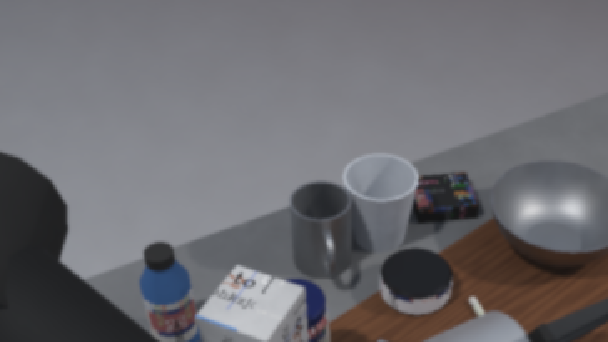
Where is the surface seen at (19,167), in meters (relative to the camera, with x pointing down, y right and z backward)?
(0.000, -0.181, -0.583)

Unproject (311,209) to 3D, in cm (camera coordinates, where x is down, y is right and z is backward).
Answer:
(4.8, 1.1, -105.4)

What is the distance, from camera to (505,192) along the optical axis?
1.08m

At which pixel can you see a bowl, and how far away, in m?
(560,212), 1.097 m

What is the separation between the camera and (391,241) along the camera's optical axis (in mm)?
1054

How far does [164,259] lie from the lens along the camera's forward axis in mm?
884

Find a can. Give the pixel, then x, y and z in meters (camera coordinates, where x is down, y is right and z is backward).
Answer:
(416, 281), at (0.127, 0.131, -0.975)

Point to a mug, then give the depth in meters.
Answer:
(321,232), 0.988 meters

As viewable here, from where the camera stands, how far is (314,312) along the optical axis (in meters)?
0.83

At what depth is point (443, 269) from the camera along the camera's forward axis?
0.99 metres

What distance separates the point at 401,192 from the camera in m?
1.07

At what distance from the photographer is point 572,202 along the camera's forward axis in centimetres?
109.5

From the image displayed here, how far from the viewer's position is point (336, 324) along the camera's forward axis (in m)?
0.97
